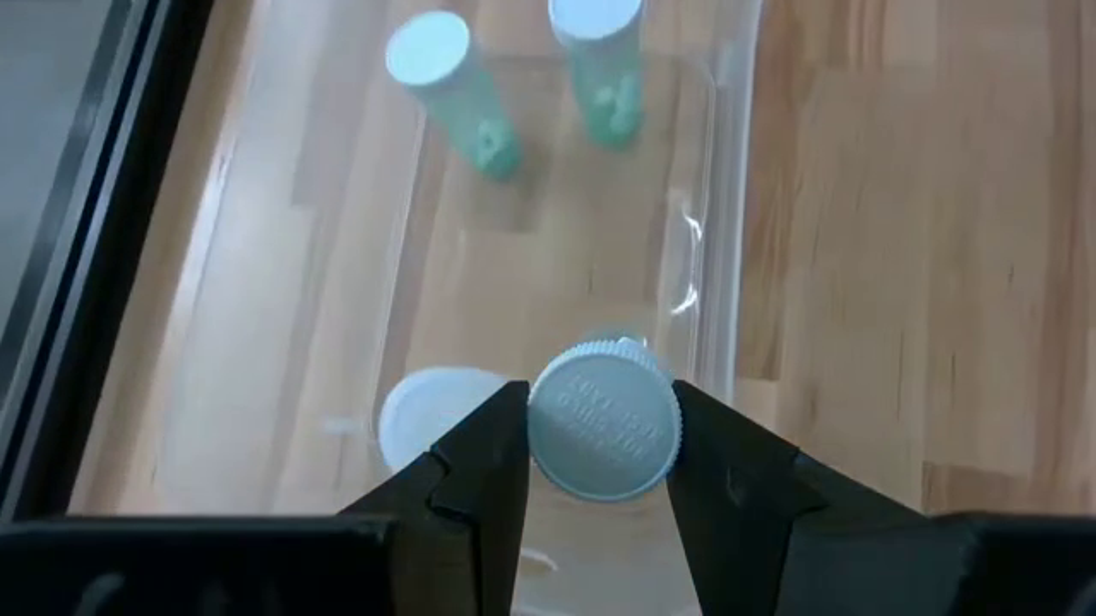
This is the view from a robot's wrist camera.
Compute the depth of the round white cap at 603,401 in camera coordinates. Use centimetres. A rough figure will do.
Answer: 9 centimetres
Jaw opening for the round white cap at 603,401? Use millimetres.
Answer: 25 millimetres
